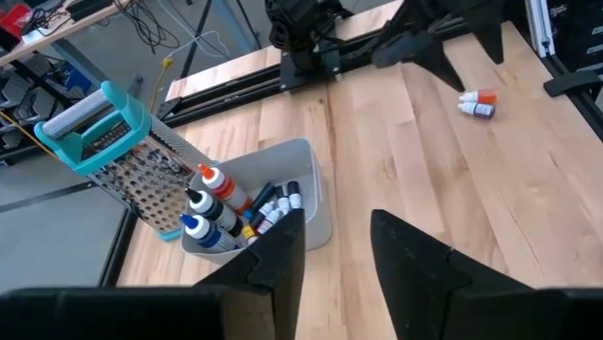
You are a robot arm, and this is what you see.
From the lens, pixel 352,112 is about 22.1 in away.
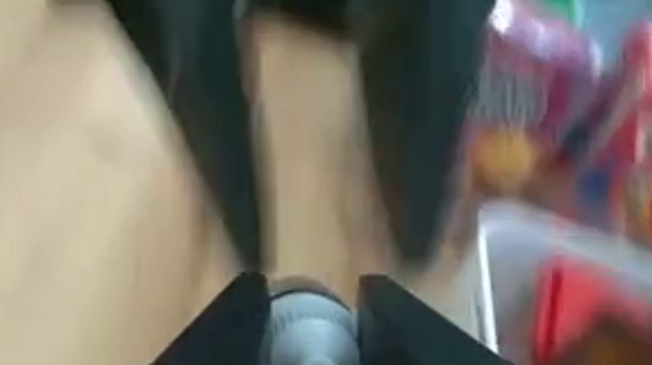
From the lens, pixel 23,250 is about 12.2 in away.
